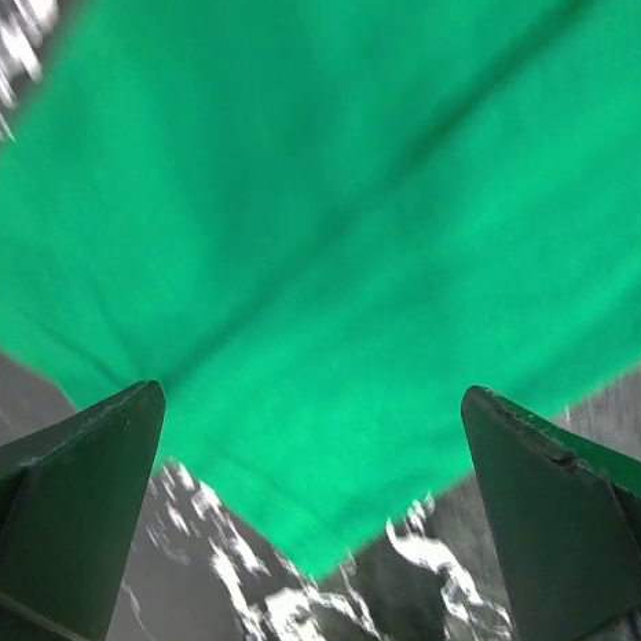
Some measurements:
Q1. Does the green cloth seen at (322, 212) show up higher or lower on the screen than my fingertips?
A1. higher

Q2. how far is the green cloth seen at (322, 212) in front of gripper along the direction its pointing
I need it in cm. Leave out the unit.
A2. 6.6

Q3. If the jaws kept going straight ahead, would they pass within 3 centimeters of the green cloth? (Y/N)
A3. Y

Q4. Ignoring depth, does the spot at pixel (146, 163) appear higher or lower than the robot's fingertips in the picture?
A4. higher

